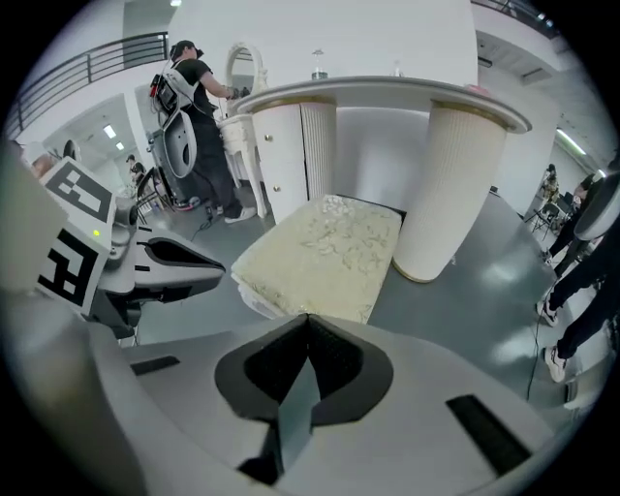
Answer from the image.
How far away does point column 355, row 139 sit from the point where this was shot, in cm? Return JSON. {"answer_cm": 78.6}
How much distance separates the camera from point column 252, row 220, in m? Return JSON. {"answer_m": 1.125}
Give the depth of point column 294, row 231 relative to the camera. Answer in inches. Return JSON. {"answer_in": 11.1}
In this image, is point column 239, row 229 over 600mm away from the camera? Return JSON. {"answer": true}
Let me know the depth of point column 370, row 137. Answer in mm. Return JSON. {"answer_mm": 733}
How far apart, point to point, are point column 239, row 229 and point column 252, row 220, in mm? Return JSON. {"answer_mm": 125}
